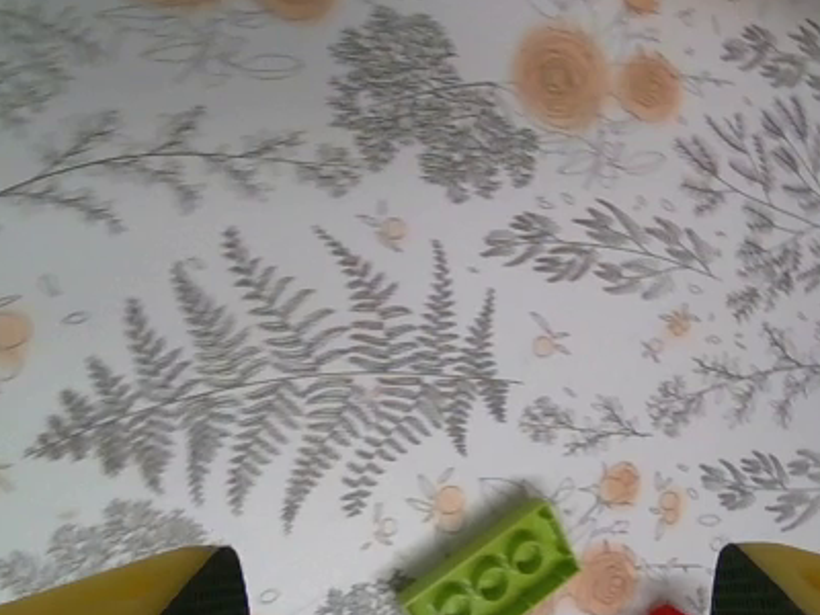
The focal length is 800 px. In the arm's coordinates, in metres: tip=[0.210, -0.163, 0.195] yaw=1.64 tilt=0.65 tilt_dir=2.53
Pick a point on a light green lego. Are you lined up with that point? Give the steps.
Light green lego: pixel (490, 585)
Where the gripper would land if it went straight down: (236, 420)
Gap right in the image ≈ 0.087 m
Gap up in the image ≈ -0.064 m
Image right, in the arm's axes = (cos(yaw), sin(yaw)) = (cos(1.64), sin(1.64)) = (-0.069, 0.998)
Image up, in the arm's axes = (-sin(yaw), cos(yaw)) = (-0.998, -0.069)
Move = gap right * image right + gap up * image up = 0.087 * (-0.069, 0.998) + (-0.064) * (-0.998, -0.069) = (0.058, 0.091) m
New position = tip + move = (0.210, -0.163) + (0.058, 0.091) = (0.268, -0.072) m
Length of the move = sqrt(0.058^2 + 0.091^2) = 0.108 m
Lined up (within 0.02 m)? 0.108 >= 0.02, so no
